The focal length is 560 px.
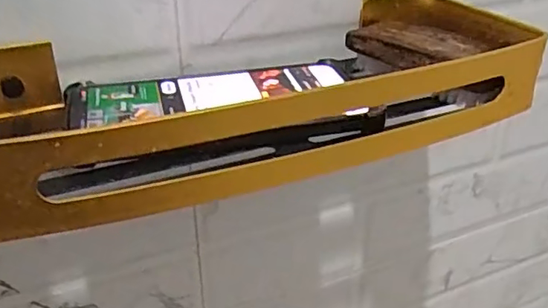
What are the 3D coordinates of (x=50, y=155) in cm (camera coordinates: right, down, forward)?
(-8.6, 0.0, 21.6)

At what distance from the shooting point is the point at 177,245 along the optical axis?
16.19 inches

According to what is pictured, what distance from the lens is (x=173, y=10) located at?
1.110 ft

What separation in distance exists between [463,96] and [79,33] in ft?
0.736

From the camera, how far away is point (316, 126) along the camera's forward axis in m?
0.299

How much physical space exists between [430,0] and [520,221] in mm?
308

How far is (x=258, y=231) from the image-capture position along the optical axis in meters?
0.447

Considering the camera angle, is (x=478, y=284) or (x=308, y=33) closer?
(x=308, y=33)

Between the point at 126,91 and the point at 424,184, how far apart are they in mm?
292

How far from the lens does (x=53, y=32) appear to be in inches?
12.25

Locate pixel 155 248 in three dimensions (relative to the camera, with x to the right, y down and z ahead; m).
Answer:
(-0.085, 0.068, 0.404)

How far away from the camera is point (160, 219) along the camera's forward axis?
0.394 metres

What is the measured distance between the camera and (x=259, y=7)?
36.3 centimetres

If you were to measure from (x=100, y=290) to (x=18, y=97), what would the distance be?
155 mm

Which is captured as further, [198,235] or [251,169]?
[198,235]

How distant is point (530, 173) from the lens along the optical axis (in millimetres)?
566

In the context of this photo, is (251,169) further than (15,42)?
No

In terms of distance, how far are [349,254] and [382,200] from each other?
5.8 centimetres

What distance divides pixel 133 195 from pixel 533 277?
582mm

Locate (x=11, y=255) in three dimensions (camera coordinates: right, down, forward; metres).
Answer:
(-0.168, 0.065, 0.358)

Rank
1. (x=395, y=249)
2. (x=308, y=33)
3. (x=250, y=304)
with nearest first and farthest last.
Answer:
(x=308, y=33), (x=250, y=304), (x=395, y=249)

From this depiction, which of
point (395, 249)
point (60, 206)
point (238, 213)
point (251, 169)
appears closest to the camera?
point (60, 206)

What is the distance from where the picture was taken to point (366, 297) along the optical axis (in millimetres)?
540
